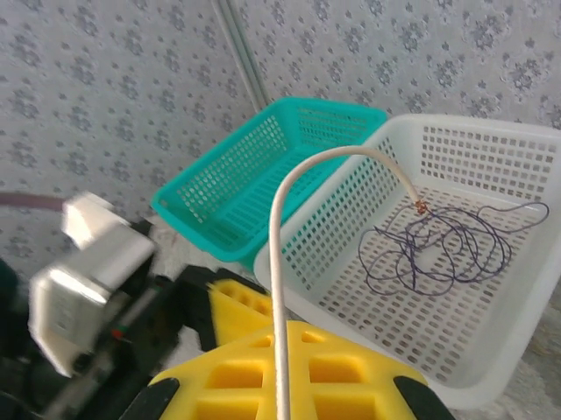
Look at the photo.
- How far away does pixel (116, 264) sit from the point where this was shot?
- Around 14.0 cm
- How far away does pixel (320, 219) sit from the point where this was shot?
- Around 45.2 cm
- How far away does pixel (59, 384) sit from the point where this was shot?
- Around 17.2 cm
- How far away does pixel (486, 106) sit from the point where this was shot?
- Around 57.4 cm
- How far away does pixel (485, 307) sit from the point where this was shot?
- Around 37.8 cm
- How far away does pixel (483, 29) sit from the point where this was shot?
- Around 50.2 cm
